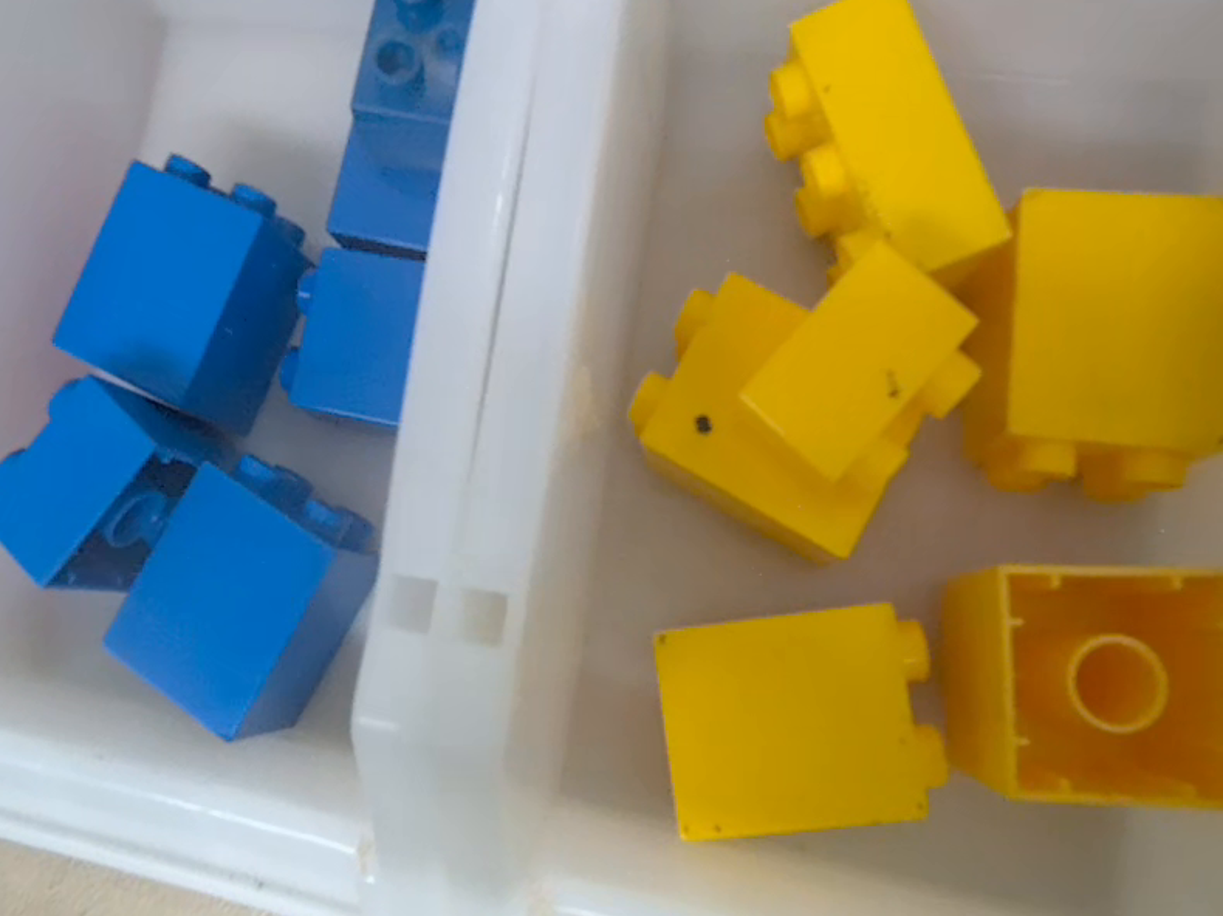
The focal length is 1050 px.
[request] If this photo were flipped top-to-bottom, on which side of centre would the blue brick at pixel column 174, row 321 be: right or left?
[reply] left
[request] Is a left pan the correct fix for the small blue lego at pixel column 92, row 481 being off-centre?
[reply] yes
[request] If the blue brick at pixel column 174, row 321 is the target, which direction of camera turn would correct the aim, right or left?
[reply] left
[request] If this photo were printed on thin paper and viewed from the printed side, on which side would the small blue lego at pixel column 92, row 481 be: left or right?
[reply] left
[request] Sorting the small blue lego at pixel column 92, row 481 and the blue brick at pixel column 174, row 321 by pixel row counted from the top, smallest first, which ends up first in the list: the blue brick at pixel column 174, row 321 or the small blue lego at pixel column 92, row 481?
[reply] the blue brick
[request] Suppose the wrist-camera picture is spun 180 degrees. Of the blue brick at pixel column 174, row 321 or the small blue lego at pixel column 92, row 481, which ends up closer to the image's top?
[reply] the small blue lego
